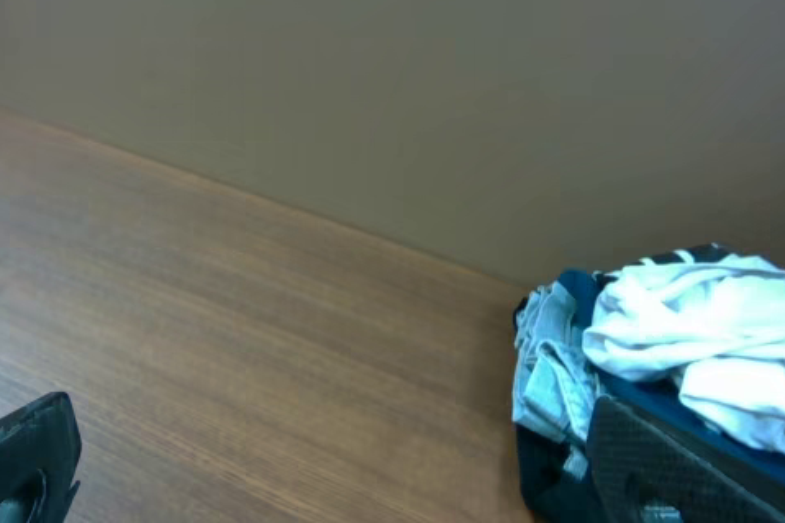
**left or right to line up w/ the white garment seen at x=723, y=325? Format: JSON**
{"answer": "right"}

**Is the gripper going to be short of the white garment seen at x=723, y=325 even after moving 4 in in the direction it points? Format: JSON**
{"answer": true}

